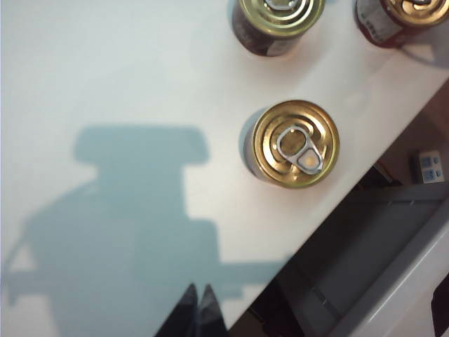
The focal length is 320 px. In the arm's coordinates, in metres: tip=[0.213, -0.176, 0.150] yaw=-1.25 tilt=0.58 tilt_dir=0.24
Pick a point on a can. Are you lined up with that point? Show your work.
Can: at (292, 144)
Where the gripper would land: (206, 237)
Gap right in the picture: about 0.051 m
Gap up in the picture: about 0.061 m
Picture right, in the arm's axes = (cos(yaw), sin(yaw)) = (cos(-1.25), sin(-1.25)) = (0.315, -0.949)
Picture up, in the arm's axes = (-sin(yaw), cos(yaw)) = (0.949, 0.315)
Move = gap right * picture right + gap up * picture up = 0.051 * (0.315, -0.949) + 0.061 * (0.949, 0.315) = (0.074, -0.029) m
New position = tip + move = (0.213, -0.176) + (0.074, -0.029) = (0.287, -0.205) m
Distance to move = sqrt(0.074^2 + (-0.029)^2) = 0.079 m
Lined up (within 0.02 m)? 0.079 >= 0.02, so no
